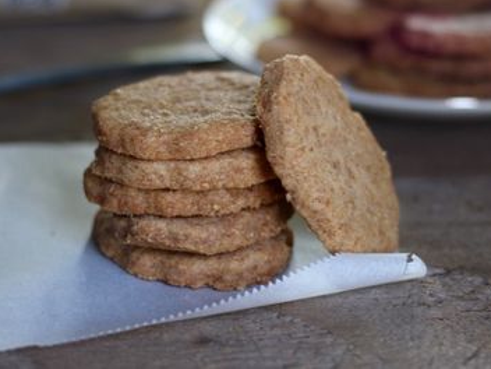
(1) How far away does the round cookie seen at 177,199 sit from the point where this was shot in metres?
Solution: Roughly 0.450m.
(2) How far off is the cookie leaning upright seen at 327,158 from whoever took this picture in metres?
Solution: Roughly 0.454m.
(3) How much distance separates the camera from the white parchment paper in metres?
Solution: Roughly 0.461m.
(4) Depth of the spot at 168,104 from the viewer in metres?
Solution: Roughly 0.474m.
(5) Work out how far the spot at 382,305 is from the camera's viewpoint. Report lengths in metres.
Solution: Roughly 0.448m.
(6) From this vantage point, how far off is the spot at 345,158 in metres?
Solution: Roughly 0.465m.
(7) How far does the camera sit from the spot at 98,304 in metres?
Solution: Roughly 0.446m.
